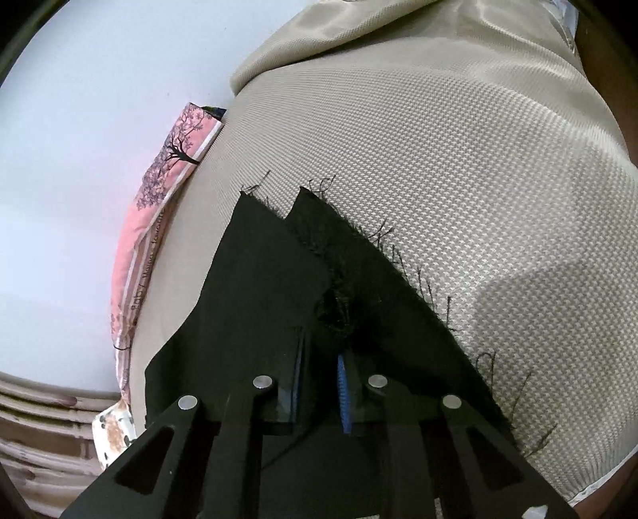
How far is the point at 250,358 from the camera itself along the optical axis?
16.8 centimetres

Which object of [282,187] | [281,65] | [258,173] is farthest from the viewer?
[281,65]

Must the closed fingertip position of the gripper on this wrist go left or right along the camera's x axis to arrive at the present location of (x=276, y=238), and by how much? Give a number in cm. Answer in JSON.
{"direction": "left", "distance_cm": 2.9}

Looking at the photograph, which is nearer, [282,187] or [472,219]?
[472,219]

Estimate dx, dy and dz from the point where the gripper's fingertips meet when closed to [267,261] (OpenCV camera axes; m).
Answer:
(-0.037, -0.043, 0.042)

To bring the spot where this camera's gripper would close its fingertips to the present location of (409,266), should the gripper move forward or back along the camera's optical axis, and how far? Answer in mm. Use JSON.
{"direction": "back", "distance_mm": 20}

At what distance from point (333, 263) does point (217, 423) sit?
9.7cm

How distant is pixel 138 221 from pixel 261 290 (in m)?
0.373

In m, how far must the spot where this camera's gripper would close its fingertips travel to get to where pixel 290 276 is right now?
0.045

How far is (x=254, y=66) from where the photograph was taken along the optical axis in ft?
0.953

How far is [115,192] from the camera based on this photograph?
17.27 inches

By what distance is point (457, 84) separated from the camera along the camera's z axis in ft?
0.334

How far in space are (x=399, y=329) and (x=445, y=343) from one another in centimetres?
2.2

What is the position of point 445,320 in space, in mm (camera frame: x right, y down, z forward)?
(54, 21, 93)

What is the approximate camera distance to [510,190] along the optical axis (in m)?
0.081

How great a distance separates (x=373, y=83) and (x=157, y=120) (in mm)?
516

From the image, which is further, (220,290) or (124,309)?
(124,309)

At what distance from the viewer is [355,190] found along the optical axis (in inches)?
5.46

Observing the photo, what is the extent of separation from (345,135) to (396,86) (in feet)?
0.185

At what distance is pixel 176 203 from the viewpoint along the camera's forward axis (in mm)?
412

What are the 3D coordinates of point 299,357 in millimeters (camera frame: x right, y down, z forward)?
(-7, 34, 92)

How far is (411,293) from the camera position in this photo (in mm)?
104

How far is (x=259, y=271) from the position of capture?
17.7 cm

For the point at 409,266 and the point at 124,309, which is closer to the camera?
the point at 409,266

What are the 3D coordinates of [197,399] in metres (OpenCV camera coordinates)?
(-0.040, 0.043, 0.066)

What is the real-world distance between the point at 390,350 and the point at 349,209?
0.266ft

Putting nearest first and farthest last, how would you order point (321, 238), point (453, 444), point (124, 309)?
1. point (453, 444)
2. point (321, 238)
3. point (124, 309)
